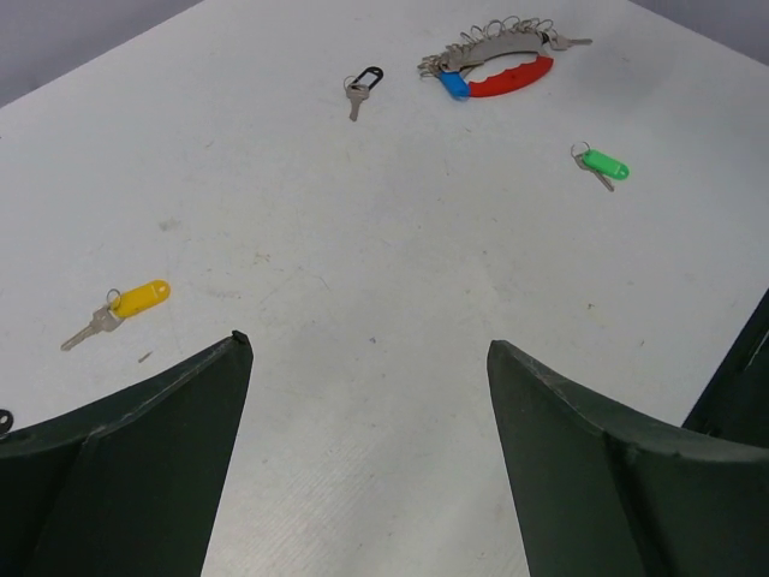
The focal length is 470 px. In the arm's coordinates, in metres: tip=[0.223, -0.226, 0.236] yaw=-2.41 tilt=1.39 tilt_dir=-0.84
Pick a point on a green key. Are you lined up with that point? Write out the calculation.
Green key: at (594, 159)
Spot straight below the gripper: (369, 465)
Error right in the image ≈ 0.219 m
Error up in the image ≈ 0.296 m
Image right, in the arm's axes = (cos(yaw), sin(yaw)) = (cos(-2.41), sin(-2.41)) = (-0.744, -0.668)
Image up, in the arm's axes = (-sin(yaw), cos(yaw)) = (0.668, -0.744)
Move = error right × image right + error up × image up = 0.219 × (-0.744, -0.668) + 0.296 × (0.668, -0.744) = (0.035, -0.367) m
Goal = tip + move = (0.223, -0.226) + (0.035, -0.367) = (0.258, -0.593) m
Distance to move = √(0.035² + (-0.367)²) = 0.369 m
Lined up (within 0.02 m)? 0.369 ≥ 0.02, so no
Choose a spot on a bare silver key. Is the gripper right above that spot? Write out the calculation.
Bare silver key: at (105, 321)
Spot straight below the gripper: (369, 465)
Error right in the image ≈ -0.225 m
Error up in the image ≈ 0.110 m
Image right, in the arm's axes = (cos(yaw), sin(yaw)) = (cos(-2.41), sin(-2.41)) = (-0.744, -0.668)
Image up, in the arm's axes = (-sin(yaw), cos(yaw)) = (0.668, -0.744)
Move = error right × image right + error up × image up = -0.225 × (-0.744, -0.668) + 0.110 × (0.668, -0.744) = (0.241, 0.068) m
Goal = tip + move = (0.223, -0.226) + (0.241, 0.068) = (0.464, -0.158) m
Distance to move = √(0.241² + 0.068²) = 0.250 m
Lined up (within 0.02 m)? 0.250 ≥ 0.02, so no
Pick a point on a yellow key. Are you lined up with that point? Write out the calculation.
Yellow key: at (139, 299)
Spot straight below the gripper: (369, 465)
Error right in the image ≈ -0.200 m
Error up in the image ≈ 0.129 m
Image right, in the arm's axes = (cos(yaw), sin(yaw)) = (cos(-2.41), sin(-2.41)) = (-0.744, -0.668)
Image up, in the arm's axes = (-sin(yaw), cos(yaw)) = (0.668, -0.744)
Move = error right × image right + error up × image up = -0.200 × (-0.744, -0.668) + 0.129 × (0.668, -0.744) = (0.235, 0.038) m
Goal = tip + move = (0.223, -0.226) + (0.235, 0.038) = (0.458, -0.188) m
Distance to move = √(0.235² + 0.038²) = 0.238 m
Lined up (within 0.02 m)? 0.238 ≥ 0.02, so no
